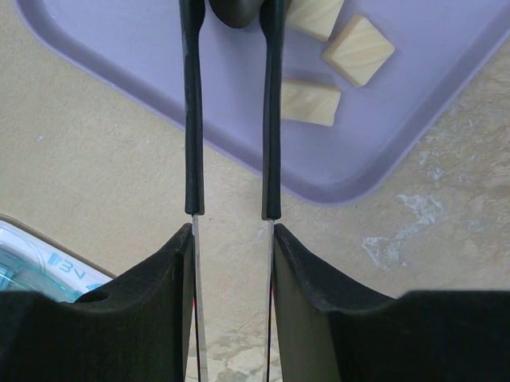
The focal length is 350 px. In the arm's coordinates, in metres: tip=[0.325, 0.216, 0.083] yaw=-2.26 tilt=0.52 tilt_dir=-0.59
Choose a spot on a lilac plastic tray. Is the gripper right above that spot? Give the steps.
Lilac plastic tray: at (114, 33)
Where the gripper would land: (241, 175)
Error right in the picture: about -0.067 m
Error up in the picture: about 0.080 m
Picture right, in the arm's axes = (cos(yaw), sin(yaw)) = (cos(-2.26), sin(-2.26)) = (-0.636, -0.772)
Picture up, in the arm's axes = (-sin(yaw), cos(yaw)) = (0.772, -0.636)
Move = error right * picture right + error up * picture up = -0.067 * (-0.636, -0.772) + 0.080 * (0.772, -0.636) = (0.104, 0.001) m
Goal = tip + move = (0.325, 0.216) + (0.104, 0.001) = (0.429, 0.217) m
Distance to move = sqrt(0.104^2 + 0.001^2) = 0.104 m
Lined up (within 0.02 m)? 0.104 >= 0.02, so no
